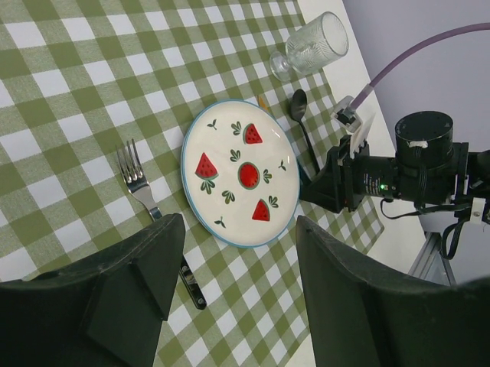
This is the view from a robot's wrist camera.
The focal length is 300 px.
Does the fork at (130,164) sit on the left-hand side of the gripper in this picture?

yes

Would lining up on the spoon mean heading right?

yes

Distance of the plate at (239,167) from the gripper fingertips? Roughly is fine. Reply in plain English.

That's about 11 inches.

After a 7 inches push forward along its pointing axis, is the end effector still shy of the spoon?

yes

